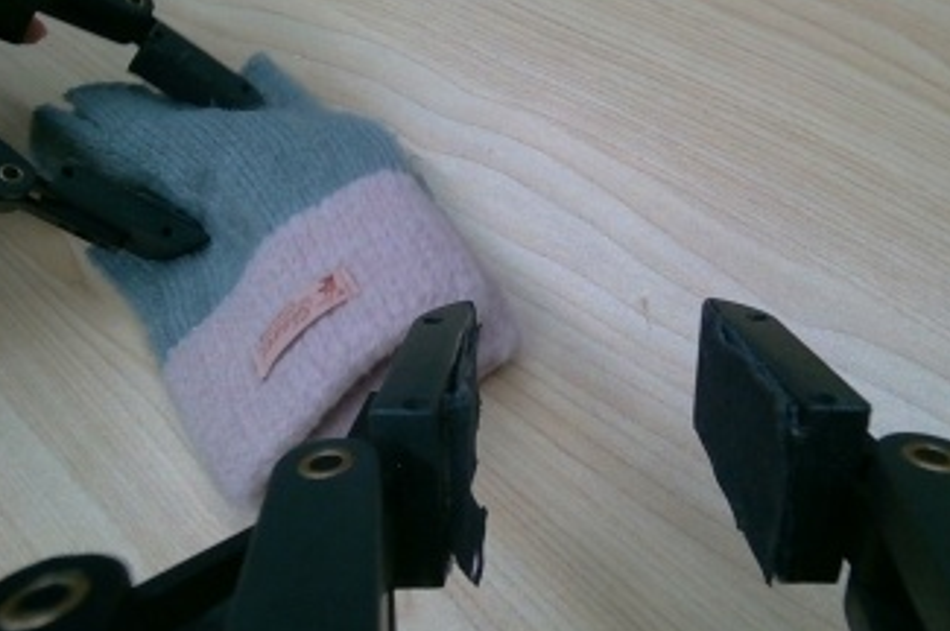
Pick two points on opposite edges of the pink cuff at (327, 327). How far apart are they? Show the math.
Physical size ≈ 9.3 cm
Endpoints: (178, 411), (466, 251)
Size in the image = √((466 − 178)² + (411 − 251)²) = 329 px
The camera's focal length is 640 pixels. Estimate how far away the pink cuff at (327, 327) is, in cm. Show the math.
Distance from the camera = focal length × physical size / size in the image = 640 × 9.3 / 329 = 18.1 cm
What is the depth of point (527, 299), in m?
0.190
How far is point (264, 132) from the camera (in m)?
0.197
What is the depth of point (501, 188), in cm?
20.7
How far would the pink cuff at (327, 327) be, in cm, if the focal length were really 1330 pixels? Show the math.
Distance from the camera = focal length × physical size / size in the image = 1330 × 9.3 / 329 = 37.6 cm
